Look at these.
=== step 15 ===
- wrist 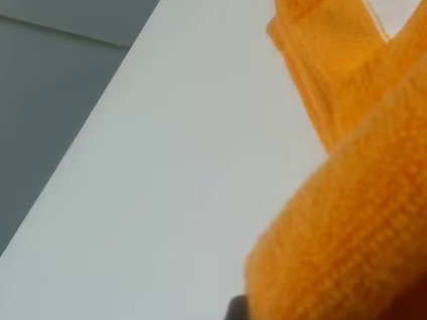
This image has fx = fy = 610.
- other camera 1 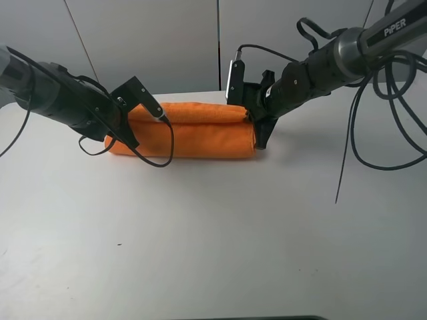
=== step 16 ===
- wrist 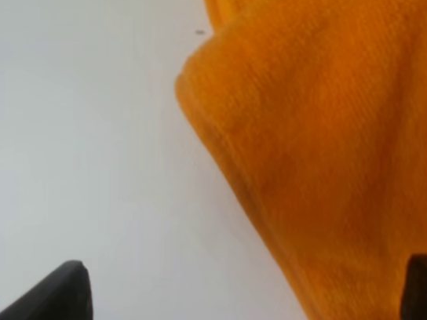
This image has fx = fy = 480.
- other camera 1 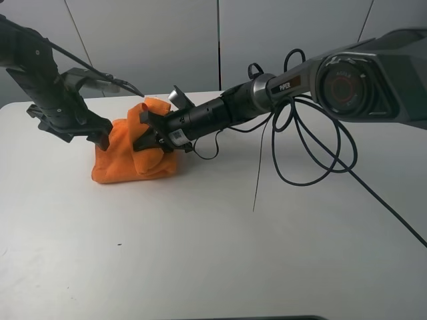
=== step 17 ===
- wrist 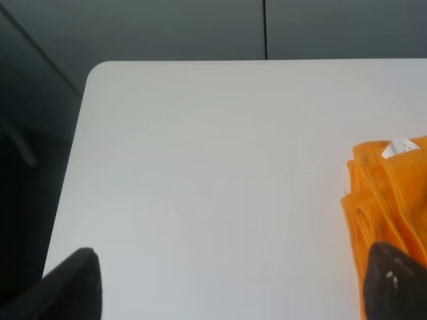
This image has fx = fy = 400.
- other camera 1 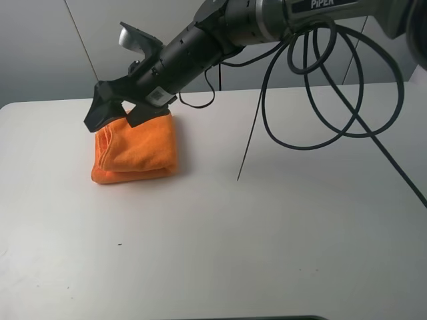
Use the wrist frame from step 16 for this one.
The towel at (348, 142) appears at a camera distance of 15.7 cm.
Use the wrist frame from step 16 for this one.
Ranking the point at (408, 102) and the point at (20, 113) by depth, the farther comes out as the point at (20, 113).
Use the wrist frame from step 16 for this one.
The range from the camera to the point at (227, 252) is 18.5 cm.
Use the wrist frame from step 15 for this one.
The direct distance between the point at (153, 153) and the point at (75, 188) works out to 6.6 cm.
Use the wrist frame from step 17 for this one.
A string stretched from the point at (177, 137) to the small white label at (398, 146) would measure 26.3 cm.
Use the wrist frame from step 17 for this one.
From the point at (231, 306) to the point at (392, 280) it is 37.3 cm.
